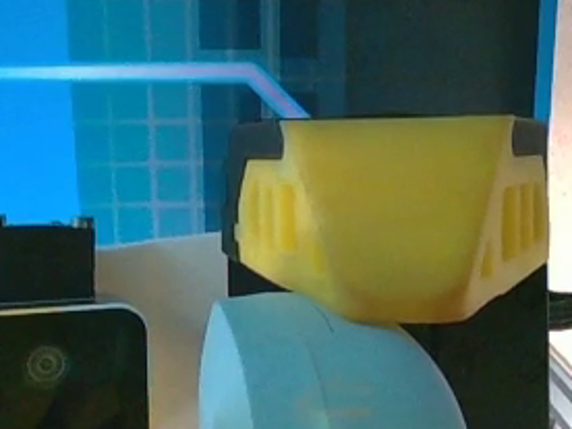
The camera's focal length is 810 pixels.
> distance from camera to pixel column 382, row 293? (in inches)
Looks like 3.7 in.
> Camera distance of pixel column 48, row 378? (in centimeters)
It's about 16.6 cm away.
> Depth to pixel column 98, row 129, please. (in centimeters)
Depth: 72.3 cm.
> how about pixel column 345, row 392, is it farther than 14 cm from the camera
No
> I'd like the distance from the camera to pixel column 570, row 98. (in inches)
24.5 in from the camera.
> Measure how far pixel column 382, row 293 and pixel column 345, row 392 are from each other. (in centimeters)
approx 1.6 cm
